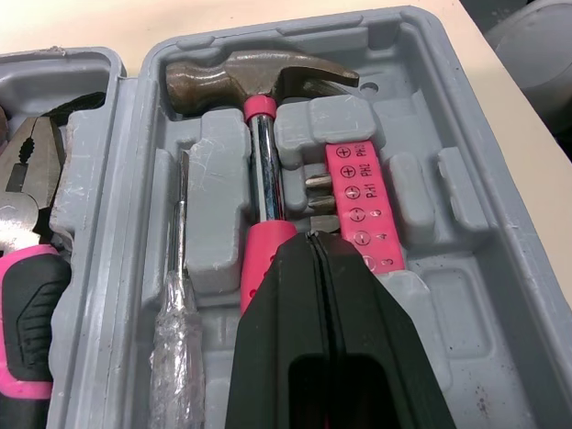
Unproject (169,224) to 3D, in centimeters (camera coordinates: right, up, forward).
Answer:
(-3.9, -0.3, 11.8)

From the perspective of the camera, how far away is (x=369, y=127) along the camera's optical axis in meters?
0.124

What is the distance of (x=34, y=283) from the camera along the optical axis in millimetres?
106

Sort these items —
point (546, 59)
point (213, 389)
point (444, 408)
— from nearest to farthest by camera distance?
point (444, 408)
point (213, 389)
point (546, 59)

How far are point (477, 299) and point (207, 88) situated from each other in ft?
0.398

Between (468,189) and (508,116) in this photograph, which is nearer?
(468,189)

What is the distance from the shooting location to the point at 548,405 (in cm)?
8.6

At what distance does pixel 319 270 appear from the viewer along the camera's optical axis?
0.253ft

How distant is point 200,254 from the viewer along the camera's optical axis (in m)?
0.110

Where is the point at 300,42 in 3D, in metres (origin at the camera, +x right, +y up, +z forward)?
(0.006, 0.070, 0.146)

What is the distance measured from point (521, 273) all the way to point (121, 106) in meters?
0.147

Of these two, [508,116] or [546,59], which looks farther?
[546,59]

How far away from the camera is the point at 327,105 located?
0.435ft

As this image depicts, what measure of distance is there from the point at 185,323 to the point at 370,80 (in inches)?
4.64

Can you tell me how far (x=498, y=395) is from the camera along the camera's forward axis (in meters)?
0.093

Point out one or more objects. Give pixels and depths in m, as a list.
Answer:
- pink bit holder [364, 204]: 0.111 m
- hammer [257, 84]: 0.139 m
- screwdriver [177, 351]: 0.101 m

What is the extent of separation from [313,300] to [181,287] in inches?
2.17

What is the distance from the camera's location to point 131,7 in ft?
0.646
